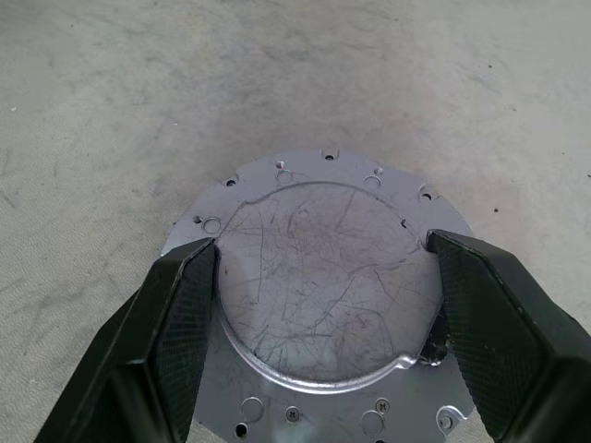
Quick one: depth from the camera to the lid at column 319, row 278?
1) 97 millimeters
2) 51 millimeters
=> 1) 97 millimeters
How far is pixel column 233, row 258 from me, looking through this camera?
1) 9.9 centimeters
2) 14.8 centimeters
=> 1) 9.9 centimeters
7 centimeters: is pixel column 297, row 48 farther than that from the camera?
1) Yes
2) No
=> 1) Yes
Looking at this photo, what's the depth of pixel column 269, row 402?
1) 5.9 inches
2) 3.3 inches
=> 2) 3.3 inches
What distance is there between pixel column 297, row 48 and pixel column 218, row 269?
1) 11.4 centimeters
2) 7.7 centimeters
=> 1) 11.4 centimeters
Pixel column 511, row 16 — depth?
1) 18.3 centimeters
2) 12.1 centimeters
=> 1) 18.3 centimeters
